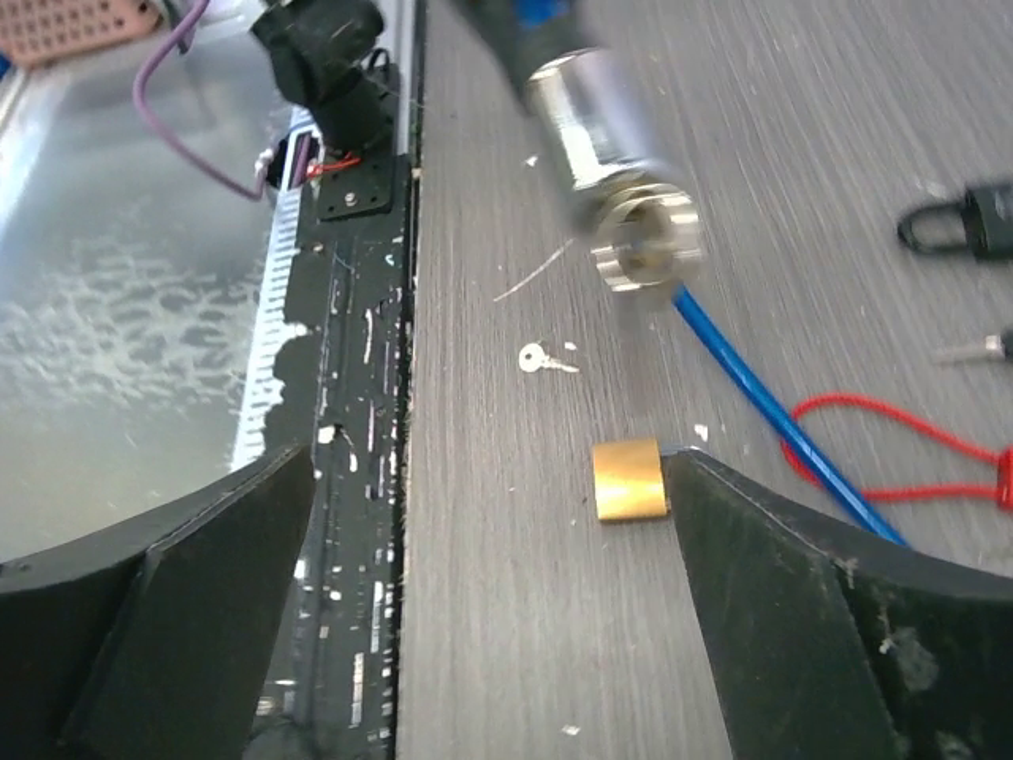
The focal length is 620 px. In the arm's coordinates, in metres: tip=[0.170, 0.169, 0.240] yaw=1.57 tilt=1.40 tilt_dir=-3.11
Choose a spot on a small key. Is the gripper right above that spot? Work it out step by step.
Small key: pixel (532, 360)
Where the gripper would land: (573, 624)
Error right in the image ≈ -0.018 m
Error up in the image ≈ 0.174 m
Image right, in the arm's axes = (cos(yaw), sin(yaw)) = (cos(1.57), sin(1.57)) = (0.001, 1.000)
Image up, in the arm's axes = (-sin(yaw), cos(yaw)) = (-1.000, 0.001)
Move = error right × image right + error up × image up = -0.018 × (0.001, 1.000) + 0.174 × (-1.000, 0.001) = (-0.174, -0.018) m
New position = tip + move = (0.170, 0.169) + (-0.174, -0.018) = (-0.004, 0.151) m
Length of the move = √((-0.174)² + (-0.018)²) = 0.175 m
Lined up (within 0.02 m)? 0.175 ≥ 0.02, so no
